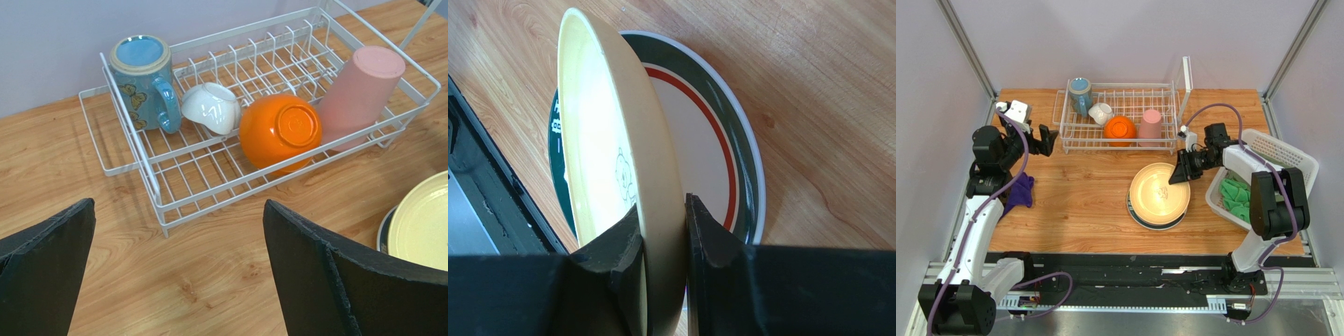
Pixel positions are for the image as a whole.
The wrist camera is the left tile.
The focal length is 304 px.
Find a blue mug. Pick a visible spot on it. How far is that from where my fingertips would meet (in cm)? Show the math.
Where the fingertips would meet: pixel (178, 209), depth ≈ 14.9 cm
Blue mug: pixel (144, 80), depth ≈ 39.9 cm
Ahead = object depth - fingertip depth = 39.9 - 14.9 = 25.0 cm
Right of the fingertips ≈ -4.7 cm
Down from the fingertips ≈ -13.7 cm
Straight-line distance = √(ahead² + right² + down²) = √(25.0² + (-4.7)² + (-13.7)²) = 28.9 cm
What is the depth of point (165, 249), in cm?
42.6
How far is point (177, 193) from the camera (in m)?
0.469
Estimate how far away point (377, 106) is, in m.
0.385
